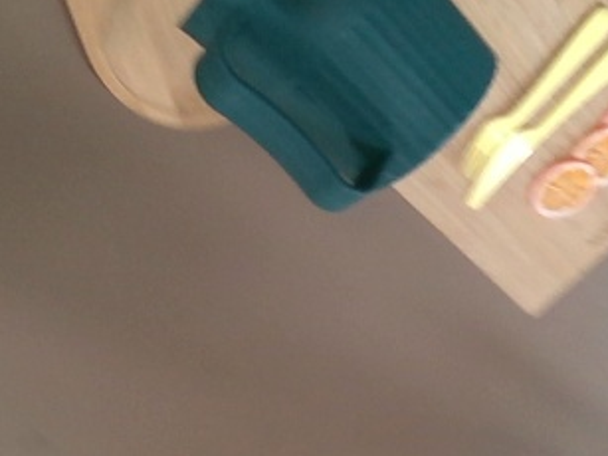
Input: Tell me the distance from the viewpoint to pixel (304, 114). Reply in plain English.
Output: The depth is 26.3 cm.
Input: What depth does the camera see pixel (210, 149) at? Reply in plain English.
Output: 55.1 cm or so.
Input: Nearer to camera: pixel (115, 250), or pixel (452, 330)? Reply in plain English.
Output: It's pixel (115, 250).
Input: Which is at a greater distance from the camera, pixel (127, 139) or pixel (325, 447)? Reply in plain English.
Output: I think pixel (325, 447).
Input: distance from camera to pixel (395, 236)? Reply in plain English.
Output: Approximately 64.7 cm.
Input: In three-dimensional space, how far apart are pixel (304, 114) and pixel (452, 330)? Reply in plain English.
Output: Close to 50.8 cm.
Input: dist pixel (115, 250) to pixel (210, 149)? Reply in plain English.
Output: Close to 10.3 cm.
